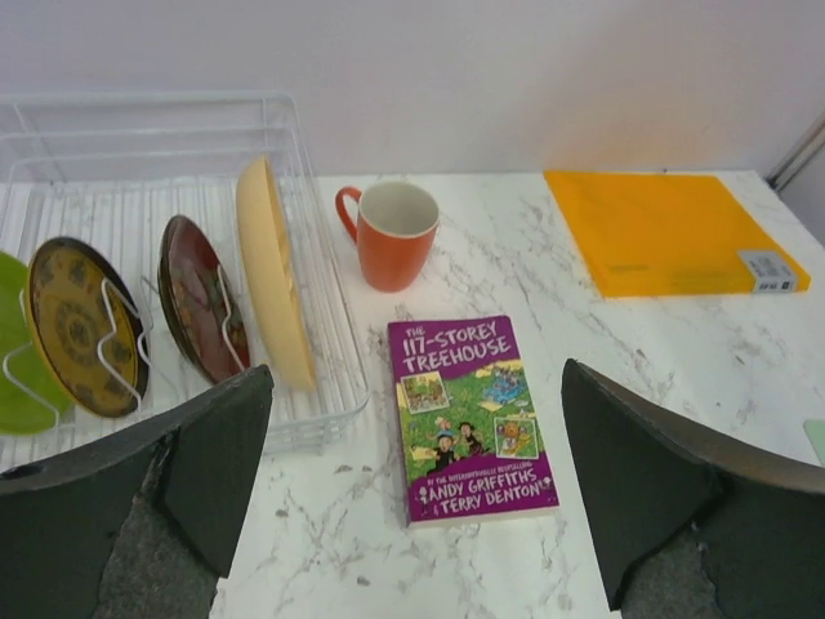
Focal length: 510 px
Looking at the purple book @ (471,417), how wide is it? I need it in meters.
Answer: 0.131 m.
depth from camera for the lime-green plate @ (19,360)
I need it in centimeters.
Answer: 36.9 cm.
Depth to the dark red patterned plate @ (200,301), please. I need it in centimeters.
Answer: 41.4 cm.
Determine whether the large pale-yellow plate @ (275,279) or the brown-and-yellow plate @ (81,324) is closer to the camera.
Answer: The large pale-yellow plate.
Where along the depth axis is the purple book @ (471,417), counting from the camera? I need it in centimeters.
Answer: 46.6 cm.
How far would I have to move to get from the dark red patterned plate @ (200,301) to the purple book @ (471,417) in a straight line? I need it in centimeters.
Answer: 25.7 cm.
